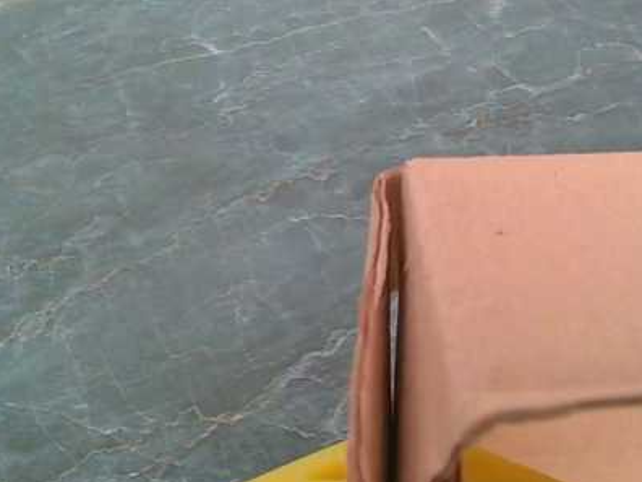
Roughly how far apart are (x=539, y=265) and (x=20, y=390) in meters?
0.196

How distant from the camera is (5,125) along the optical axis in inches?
11.06

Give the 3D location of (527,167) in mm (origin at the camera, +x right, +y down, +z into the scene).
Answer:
(21, -8, 64)

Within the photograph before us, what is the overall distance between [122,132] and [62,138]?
0.024 meters

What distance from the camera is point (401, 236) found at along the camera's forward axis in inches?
2.59

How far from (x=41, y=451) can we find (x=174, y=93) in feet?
0.506

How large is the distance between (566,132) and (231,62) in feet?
0.495

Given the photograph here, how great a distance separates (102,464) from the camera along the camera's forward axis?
19.3 cm

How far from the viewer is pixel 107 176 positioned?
0.849 feet

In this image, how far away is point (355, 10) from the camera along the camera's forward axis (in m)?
0.308

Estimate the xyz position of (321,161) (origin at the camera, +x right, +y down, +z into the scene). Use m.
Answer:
(0.001, -0.031, 0.253)

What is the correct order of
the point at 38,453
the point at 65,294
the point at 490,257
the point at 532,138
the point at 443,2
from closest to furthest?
the point at 490,257 < the point at 38,453 < the point at 65,294 < the point at 532,138 < the point at 443,2

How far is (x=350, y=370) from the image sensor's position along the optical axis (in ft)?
0.662

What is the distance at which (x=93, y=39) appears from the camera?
0.310 meters

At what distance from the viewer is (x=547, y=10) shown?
0.974 ft

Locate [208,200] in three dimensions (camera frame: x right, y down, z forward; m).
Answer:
(-0.042, -0.015, 0.247)

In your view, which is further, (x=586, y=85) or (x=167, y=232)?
(x=586, y=85)

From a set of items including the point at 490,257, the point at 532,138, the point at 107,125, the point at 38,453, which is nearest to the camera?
the point at 490,257

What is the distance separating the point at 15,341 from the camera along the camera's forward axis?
0.220 metres

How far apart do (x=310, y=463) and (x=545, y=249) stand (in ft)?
0.142

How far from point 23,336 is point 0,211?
58 millimetres

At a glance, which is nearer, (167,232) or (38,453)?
(38,453)

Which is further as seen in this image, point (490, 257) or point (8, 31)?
point (8, 31)
